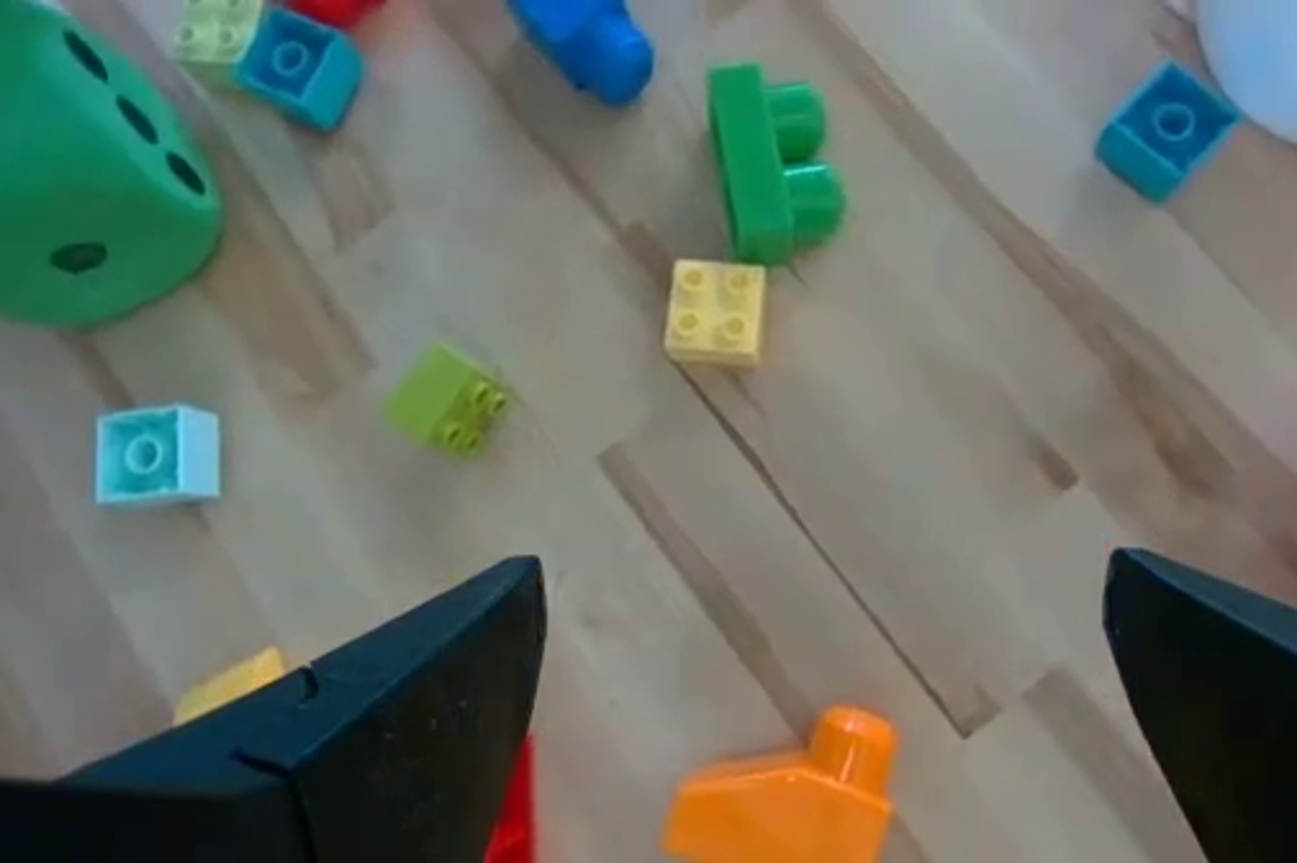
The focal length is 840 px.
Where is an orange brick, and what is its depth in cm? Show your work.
Position in the image: (784, 810)
Edge pixels: (713, 765), (886, 831)
Size in the image = √((886 − 713)² + (831 − 765)²) = 185 px
True size ≈ 5.7 cm
Distance from the camera = focal length × true size ÷ size in the image = 840 × 5.7 ÷ 185 = 25.9 cm
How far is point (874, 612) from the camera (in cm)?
29.0
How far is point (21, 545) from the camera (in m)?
0.316
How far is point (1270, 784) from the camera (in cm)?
7.9
